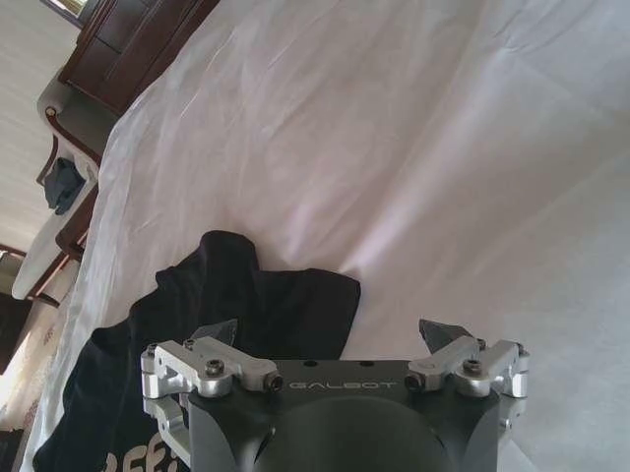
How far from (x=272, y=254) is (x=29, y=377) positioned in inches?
151.72

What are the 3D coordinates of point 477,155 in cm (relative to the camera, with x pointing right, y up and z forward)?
(12.4, 6.1, 28.4)

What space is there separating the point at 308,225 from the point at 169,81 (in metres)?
0.924

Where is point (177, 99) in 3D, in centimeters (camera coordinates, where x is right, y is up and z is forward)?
(-32.4, 34.0, 93.7)

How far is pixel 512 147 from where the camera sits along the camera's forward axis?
267 mm

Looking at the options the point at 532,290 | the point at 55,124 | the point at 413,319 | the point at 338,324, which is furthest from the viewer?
the point at 55,124

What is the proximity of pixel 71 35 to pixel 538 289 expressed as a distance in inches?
139.27

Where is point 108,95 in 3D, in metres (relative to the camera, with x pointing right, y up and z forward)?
(-1.409, 1.001, 2.676)

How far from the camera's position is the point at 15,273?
4.649m

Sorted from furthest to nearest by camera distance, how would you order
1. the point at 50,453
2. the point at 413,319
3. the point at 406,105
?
the point at 50,453 > the point at 406,105 > the point at 413,319

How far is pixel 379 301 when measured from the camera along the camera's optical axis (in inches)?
11.42

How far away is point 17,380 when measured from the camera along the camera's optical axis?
3.444m

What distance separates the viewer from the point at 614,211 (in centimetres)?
20.0

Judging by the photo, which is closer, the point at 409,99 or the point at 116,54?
the point at 409,99

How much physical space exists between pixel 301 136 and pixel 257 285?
0.189 metres

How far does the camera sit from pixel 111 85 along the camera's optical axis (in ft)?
8.649

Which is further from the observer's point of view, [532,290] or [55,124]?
[55,124]

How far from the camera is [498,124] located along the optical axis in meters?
0.282

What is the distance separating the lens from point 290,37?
1.918 ft

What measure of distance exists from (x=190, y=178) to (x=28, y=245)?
4.209 m

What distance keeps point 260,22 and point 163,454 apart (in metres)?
0.726

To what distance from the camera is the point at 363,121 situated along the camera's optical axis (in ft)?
1.287

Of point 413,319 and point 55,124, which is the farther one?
point 55,124
